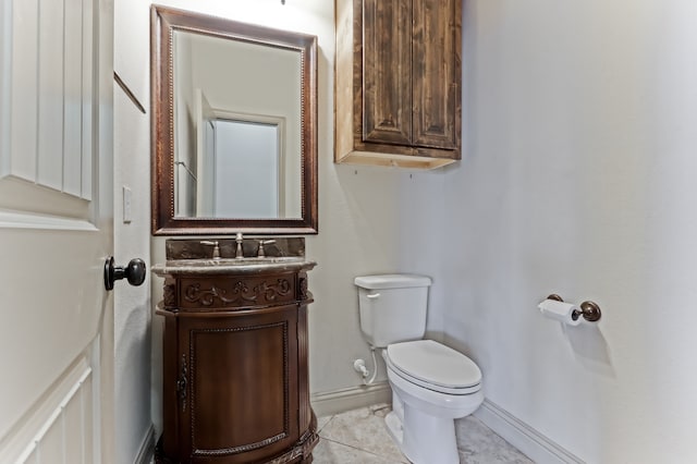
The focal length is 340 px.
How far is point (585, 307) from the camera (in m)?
1.291
